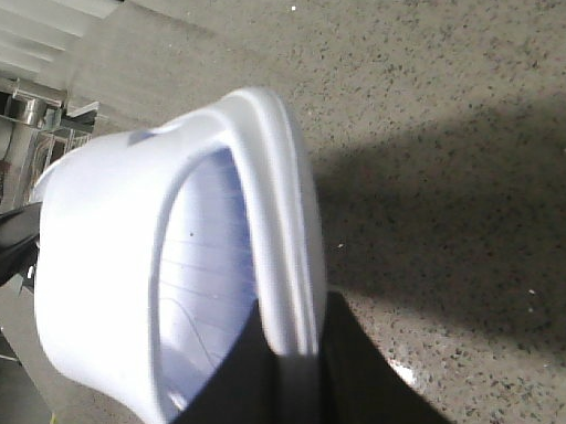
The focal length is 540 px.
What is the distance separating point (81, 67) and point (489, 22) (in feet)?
3.20

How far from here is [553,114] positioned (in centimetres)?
23.8

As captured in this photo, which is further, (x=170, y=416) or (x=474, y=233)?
(x=474, y=233)

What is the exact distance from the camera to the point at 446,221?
0.27 metres

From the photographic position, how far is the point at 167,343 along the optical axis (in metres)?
0.16

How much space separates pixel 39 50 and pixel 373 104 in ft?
3.94

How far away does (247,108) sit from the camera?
0.12 m

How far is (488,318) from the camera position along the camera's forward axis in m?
0.24

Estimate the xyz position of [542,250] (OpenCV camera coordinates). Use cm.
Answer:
(11.0, 1.6, 22.9)

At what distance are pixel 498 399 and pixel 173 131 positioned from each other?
18.1 centimetres

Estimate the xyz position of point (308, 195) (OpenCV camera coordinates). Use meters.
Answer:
(0.005, -0.003, 0.104)

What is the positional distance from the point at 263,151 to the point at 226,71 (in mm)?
445

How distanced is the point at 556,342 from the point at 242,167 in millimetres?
172

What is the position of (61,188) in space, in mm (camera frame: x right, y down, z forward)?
(-70, -8, 174)

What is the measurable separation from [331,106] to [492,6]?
12.7 cm

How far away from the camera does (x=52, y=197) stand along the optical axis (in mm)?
178

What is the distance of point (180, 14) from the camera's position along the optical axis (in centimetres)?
68.0

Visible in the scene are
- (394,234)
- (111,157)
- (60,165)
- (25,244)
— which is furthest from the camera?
(25,244)

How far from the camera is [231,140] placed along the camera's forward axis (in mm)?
112

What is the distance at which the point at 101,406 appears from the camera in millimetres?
600

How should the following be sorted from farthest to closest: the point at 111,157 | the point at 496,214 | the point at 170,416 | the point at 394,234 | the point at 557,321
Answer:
the point at 394,234 > the point at 496,214 > the point at 557,321 > the point at 111,157 > the point at 170,416

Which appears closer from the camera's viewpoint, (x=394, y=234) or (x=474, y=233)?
(x=474, y=233)

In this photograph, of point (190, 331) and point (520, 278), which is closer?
point (190, 331)
